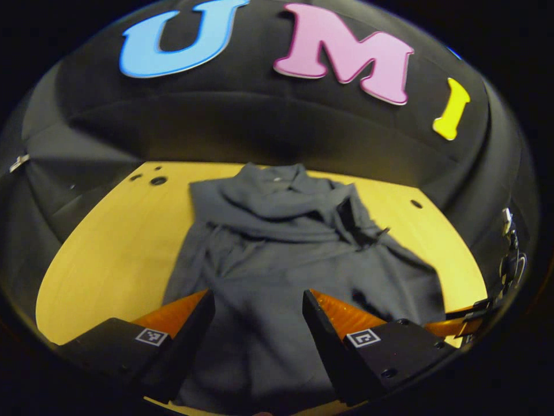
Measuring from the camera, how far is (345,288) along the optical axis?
0.238 metres

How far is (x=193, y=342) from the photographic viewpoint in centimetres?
7.0

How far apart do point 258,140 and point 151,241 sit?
0.380 meters

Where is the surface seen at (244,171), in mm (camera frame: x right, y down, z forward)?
(-82, -108, 470)

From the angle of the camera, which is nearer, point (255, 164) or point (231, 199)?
point (231, 199)

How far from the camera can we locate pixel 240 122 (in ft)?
1.362

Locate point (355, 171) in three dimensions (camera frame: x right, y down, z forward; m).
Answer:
(0.259, -0.136, 0.557)

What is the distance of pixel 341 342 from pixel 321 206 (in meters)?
0.271

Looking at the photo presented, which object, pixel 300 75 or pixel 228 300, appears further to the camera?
pixel 300 75

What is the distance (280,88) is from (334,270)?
1.412ft

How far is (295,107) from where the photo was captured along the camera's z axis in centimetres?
38.2

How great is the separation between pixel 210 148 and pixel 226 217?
29.3cm

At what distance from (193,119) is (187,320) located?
48.6 cm

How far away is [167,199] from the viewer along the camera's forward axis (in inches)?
14.41

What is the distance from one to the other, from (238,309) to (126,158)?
0.627 m

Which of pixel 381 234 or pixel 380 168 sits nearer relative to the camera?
pixel 381 234

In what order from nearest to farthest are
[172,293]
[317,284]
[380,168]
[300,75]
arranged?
[172,293] < [317,284] < [300,75] < [380,168]

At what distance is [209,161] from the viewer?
1.726 feet

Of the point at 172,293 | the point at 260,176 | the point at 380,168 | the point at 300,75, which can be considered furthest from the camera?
the point at 380,168

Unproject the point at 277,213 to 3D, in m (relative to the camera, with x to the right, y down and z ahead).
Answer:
(0.001, 0.011, 0.315)

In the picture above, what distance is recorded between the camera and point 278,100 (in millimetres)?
365

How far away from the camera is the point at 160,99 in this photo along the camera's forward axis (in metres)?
0.319

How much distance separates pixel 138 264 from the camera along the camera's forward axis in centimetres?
22.0
